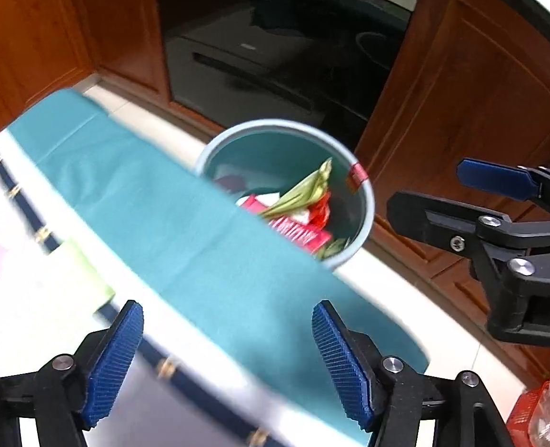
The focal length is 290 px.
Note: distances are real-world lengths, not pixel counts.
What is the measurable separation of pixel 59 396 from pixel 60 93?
18.22 inches

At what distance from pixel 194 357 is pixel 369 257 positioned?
706mm

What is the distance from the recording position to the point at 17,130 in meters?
0.28

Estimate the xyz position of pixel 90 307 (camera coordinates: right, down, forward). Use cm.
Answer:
(-15.1, 7.0, 20.1)

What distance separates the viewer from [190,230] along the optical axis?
0.824 ft

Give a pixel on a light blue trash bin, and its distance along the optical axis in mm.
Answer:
(365, 204), 372 mm

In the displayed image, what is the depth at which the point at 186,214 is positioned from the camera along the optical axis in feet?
0.85

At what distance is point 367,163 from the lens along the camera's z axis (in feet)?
1.99

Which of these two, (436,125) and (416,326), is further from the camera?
(416,326)

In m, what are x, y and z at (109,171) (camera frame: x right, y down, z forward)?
(-0.170, -0.056, 0.267)

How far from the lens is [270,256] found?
25.2 centimetres

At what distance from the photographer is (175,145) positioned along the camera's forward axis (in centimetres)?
91.6

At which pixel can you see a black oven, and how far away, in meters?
(273, 50), 0.529 meters

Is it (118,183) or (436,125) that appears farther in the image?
(436,125)

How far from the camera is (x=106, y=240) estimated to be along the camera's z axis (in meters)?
0.23

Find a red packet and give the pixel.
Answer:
(529, 418)

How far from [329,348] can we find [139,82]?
1.07m

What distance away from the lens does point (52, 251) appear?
215mm

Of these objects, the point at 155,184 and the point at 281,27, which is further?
the point at 281,27

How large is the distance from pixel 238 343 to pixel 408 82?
0.47 meters
